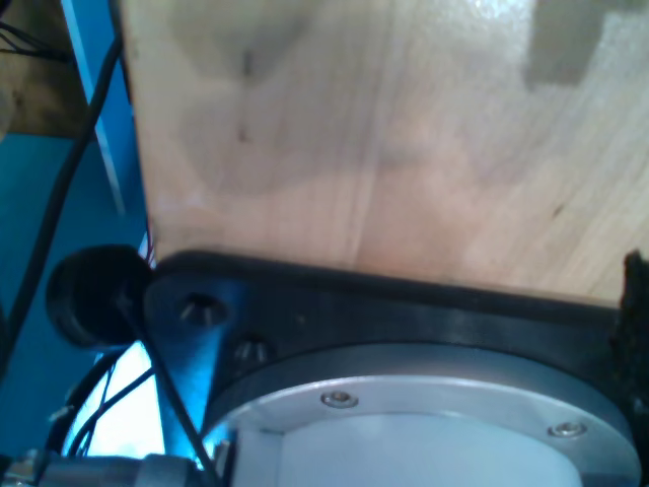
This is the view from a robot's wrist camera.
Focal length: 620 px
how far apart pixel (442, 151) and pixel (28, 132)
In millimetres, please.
862 millimetres.
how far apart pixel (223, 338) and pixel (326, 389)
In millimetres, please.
27 millimetres.
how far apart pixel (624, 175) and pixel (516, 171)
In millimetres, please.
16 millimetres.
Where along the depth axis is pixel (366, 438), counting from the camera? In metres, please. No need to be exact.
0.14 metres.
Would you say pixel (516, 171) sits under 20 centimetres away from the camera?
Yes.
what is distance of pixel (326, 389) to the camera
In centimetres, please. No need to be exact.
14 centimetres.
